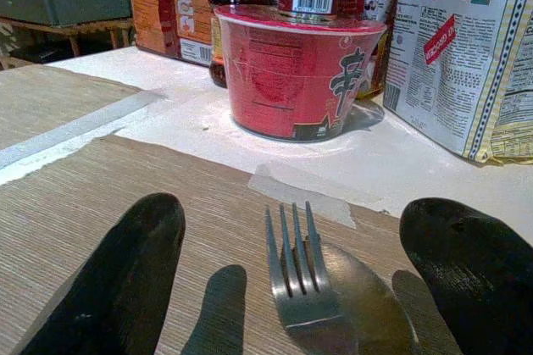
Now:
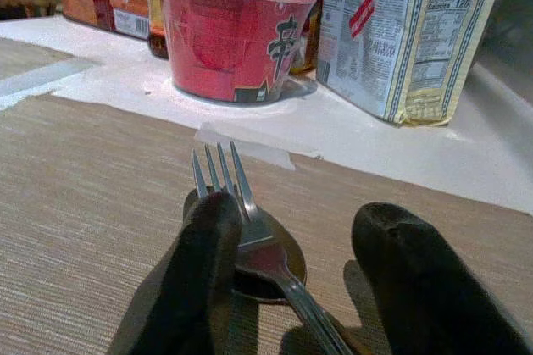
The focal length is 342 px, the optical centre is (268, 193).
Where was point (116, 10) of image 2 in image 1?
[182, 39]
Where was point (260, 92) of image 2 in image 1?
[321, 128]
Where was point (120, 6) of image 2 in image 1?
[186, 35]
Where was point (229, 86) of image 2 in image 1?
[288, 123]
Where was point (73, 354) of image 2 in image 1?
out of view
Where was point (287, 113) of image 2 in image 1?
[350, 149]
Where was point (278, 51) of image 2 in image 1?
[342, 85]
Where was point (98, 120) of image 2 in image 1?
[155, 164]
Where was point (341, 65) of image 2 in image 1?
[413, 92]
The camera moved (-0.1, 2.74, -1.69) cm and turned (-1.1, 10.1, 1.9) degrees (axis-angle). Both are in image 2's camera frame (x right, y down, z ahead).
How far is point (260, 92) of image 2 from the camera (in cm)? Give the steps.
In image 1: (321, 128)
Lens distortion: small
Without the rotation = (321, 128) rotated by (1.1, -10.1, -1.9) degrees = (258, 121)
Parallax in y = 121 - 92 = 29 px
Pixels from centre = 121 - 193 = -72 px
Depth = (focal length * move down - pixels from centre * move ahead) / parallax = (342 * 2.74 - (-72) * (-1.69)) / 29 = (937.08 - 121.68) / 29 = 815.4 / 29 = 28.1 cm
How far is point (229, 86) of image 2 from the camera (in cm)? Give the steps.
In image 1: (288, 123)
Lens distortion: small
Without the rotation = (288, 123) rotated by (1.1, -10.1, -1.9) degrees = (225, 116)
Parallax in y = 116 - 86 = 30 px
Pixels from centre = 116 - 193 = -77 px
Depth = (focal length * move down - pixels from centre * move ahead) / parallax = (342 * 2.74 - (-77) * (-1.69)) / 30 = (937.08 - 130.13) / 30 = 806.95 / 30 = 26.9 cm
